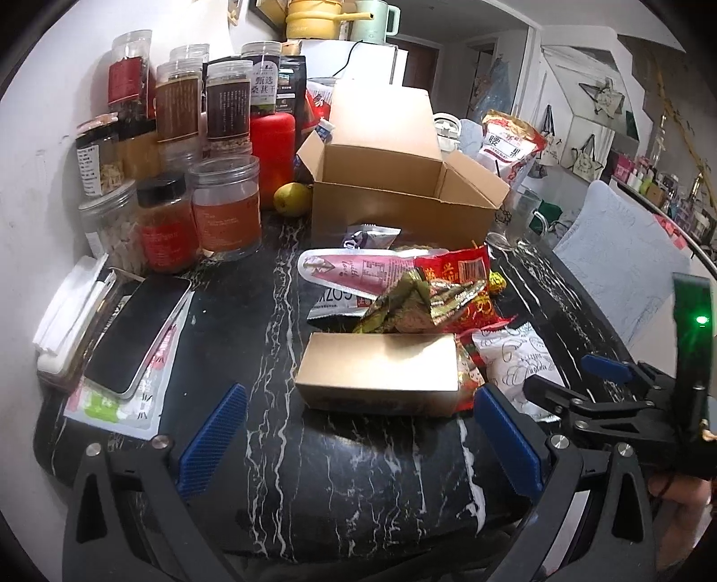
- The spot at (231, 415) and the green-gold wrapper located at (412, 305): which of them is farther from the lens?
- The green-gold wrapper located at (412, 305)
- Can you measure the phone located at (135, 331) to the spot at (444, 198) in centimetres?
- 52.1 cm
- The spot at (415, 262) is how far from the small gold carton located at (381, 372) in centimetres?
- 12.7 cm
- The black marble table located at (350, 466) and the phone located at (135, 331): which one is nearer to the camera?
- The black marble table
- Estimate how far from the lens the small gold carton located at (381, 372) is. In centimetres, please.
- 16.1 cm
